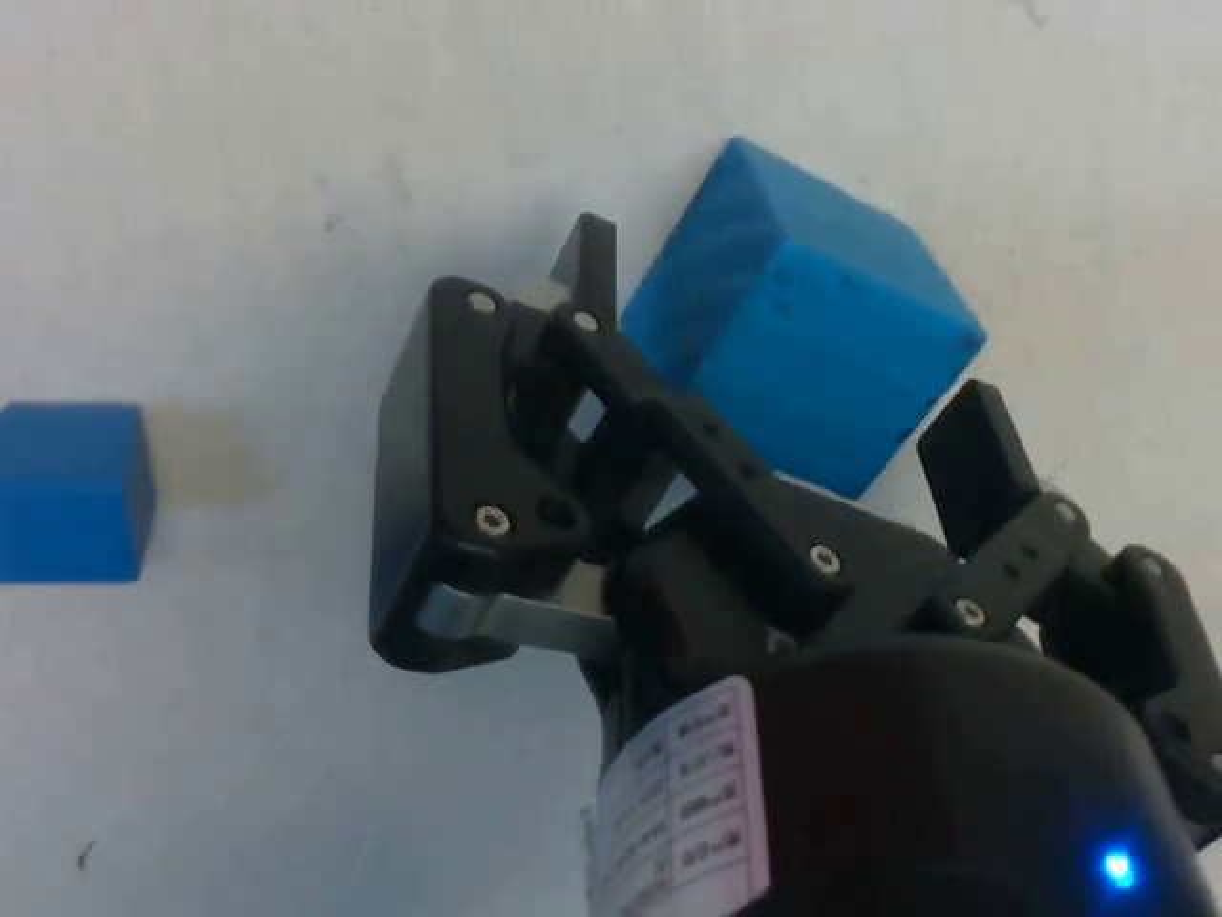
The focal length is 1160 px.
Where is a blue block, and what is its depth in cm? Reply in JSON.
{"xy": [791, 304], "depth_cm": 21.1}
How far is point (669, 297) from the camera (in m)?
0.24
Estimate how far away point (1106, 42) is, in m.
0.24
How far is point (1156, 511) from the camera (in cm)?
32.7
